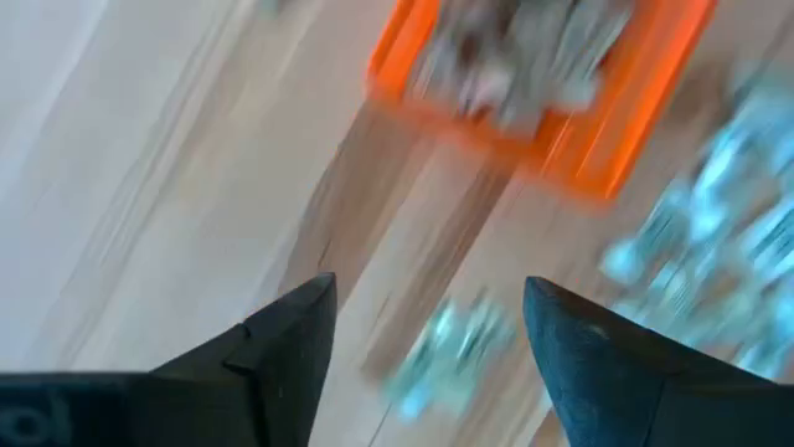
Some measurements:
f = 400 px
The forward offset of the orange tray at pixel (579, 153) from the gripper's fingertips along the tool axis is 9.8 centimeters.
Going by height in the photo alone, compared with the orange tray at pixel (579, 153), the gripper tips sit lower.
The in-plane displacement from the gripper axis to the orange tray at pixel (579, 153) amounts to 7.7 centimeters right and 2.3 centimeters up.
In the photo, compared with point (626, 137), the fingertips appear lower.
